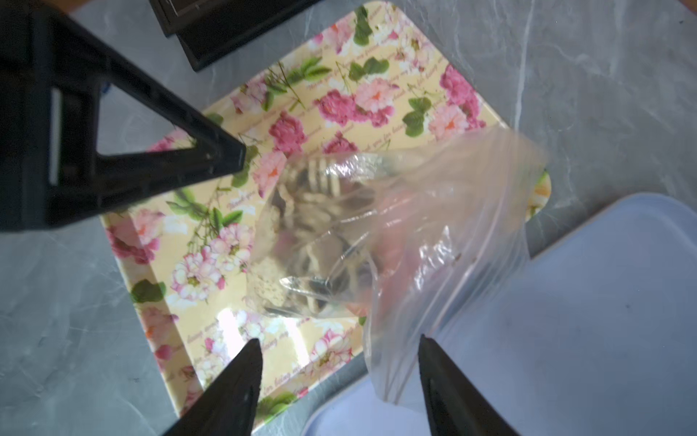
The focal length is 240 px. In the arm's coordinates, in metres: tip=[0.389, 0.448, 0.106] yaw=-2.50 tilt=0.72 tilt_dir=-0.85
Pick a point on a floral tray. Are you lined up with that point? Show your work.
Floral tray: at (366, 88)
Where the gripper would land if lowered vertically: (350, 320)
Gap right in the picture ≈ 0.014 m
Gap up in the picture ≈ 0.176 m
Picture right, in the arm's axes = (cos(yaw), sin(yaw)) = (cos(-2.50), sin(-2.50)) = (-0.801, -0.598)
Picture up, in the arm's axes = (-sin(yaw), cos(yaw)) = (0.598, -0.801)
Move = gap right × picture right + gap up × picture up = 0.014 × (-0.801, -0.598) + 0.176 × (0.598, -0.801) = (0.094, -0.149) m
Target = tip + move = (0.389, 0.448) + (0.094, -0.149) = (0.483, 0.299) m
Distance to move = √(0.094² + (-0.149)²) = 0.176 m
Lined up (within 0.02 m)? 0.176 ≥ 0.02, so no
